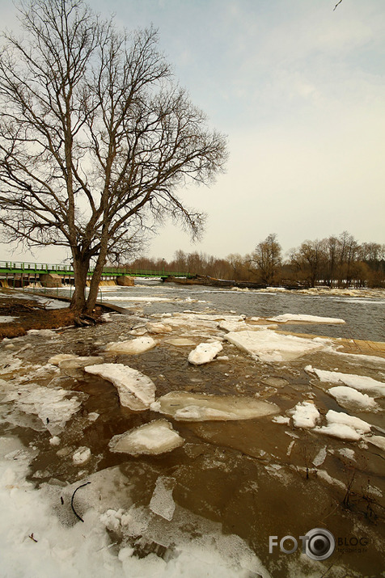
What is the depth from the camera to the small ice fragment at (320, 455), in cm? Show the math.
Opposite edges: (326, 445), (313, 465)
Actual size across the view ≈ 23.0 cm
Size in the image = √((326 - 313)² + (465 - 445)²) = 24 px
Focal length ≈ 240 px
Depth = focal length × actual size / size in the image = 240 × 23.0 / 24 = 230.0 cm
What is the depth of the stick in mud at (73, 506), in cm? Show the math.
Opposite edges: (89, 481), (82, 522)
Actual size across the view ≈ 31.1 cm
Size in the image = √((89 - 82)² + (522 - 481)²) = 42 px
Depth = focal length × actual size / size in the image = 240 × 31.1 / 42 = 177.7 cm
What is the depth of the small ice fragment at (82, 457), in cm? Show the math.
Opposite edges: (81, 446), (81, 464)
Actual size across the view ≈ 17.4 cm
Size in the image = 464 - 446 = 18 px
Depth = focal length × actual size / size in the image = 240 × 17.4 / 18 = 232.0 cm
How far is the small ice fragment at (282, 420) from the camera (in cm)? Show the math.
Opposite edges: (272, 418), (289, 421)
Actual size across the view ≈ 22.7 cm
Size in the image = √((289 - 272)² + (421 - 418)²) = 17 px
Depth = focal length × actual size / size in the image = 240 × 22.7 / 17 = 320.5 cm
